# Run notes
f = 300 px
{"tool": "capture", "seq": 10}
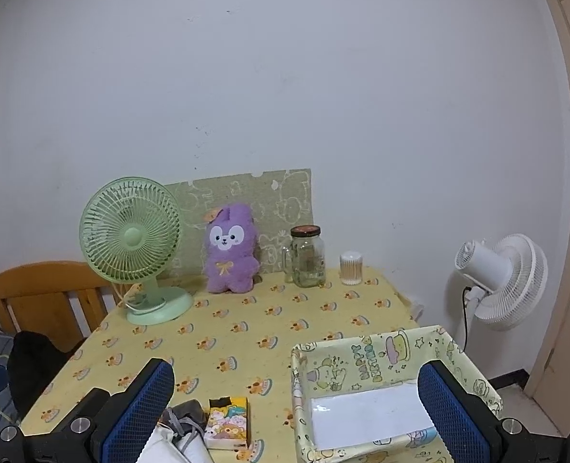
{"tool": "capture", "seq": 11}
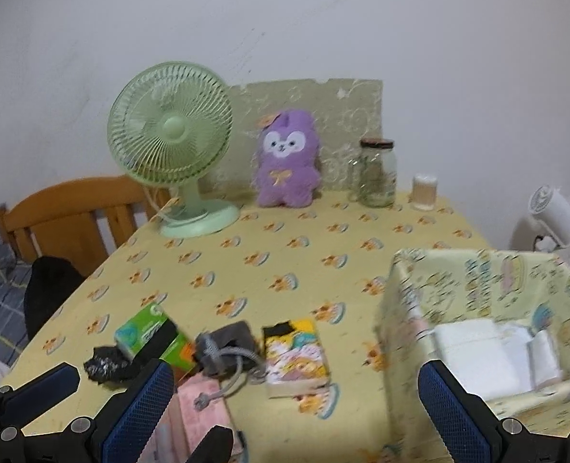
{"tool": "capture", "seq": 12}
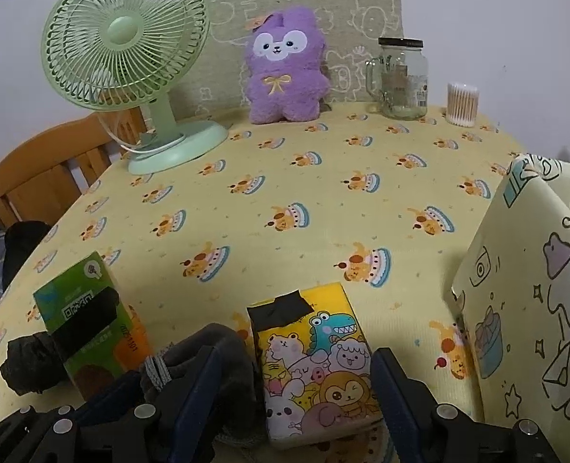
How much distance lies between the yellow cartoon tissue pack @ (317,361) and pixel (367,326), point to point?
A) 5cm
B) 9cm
A)
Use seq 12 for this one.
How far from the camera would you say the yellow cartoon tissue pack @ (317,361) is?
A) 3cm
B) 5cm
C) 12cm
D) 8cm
C)
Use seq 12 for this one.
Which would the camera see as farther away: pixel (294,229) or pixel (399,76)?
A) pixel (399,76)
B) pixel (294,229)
A)
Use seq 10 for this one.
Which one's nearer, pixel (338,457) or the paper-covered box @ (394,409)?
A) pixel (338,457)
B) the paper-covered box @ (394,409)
A)
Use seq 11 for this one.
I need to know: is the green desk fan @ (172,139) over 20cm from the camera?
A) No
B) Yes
B)
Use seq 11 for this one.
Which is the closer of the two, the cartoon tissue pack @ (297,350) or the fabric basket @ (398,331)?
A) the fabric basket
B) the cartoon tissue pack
A)
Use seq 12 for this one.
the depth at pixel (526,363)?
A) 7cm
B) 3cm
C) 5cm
A)
